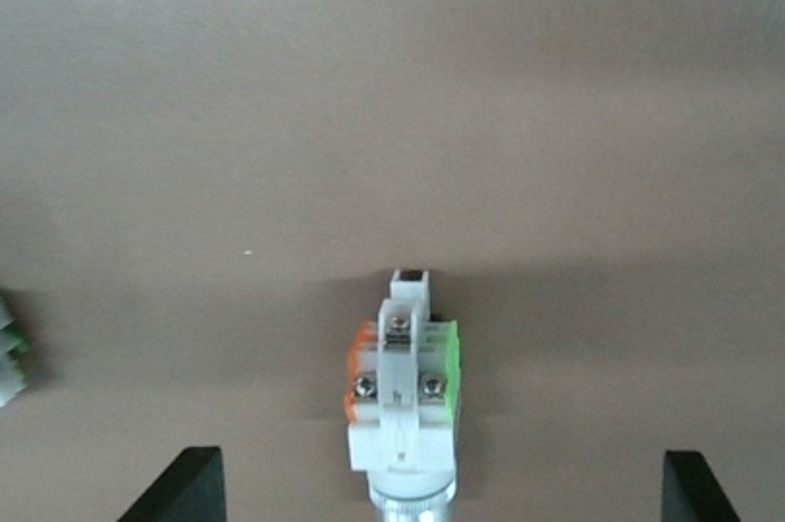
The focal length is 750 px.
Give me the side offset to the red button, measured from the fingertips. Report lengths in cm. left: 1.3
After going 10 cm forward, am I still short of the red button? No
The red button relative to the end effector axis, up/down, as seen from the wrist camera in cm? up: 0.3
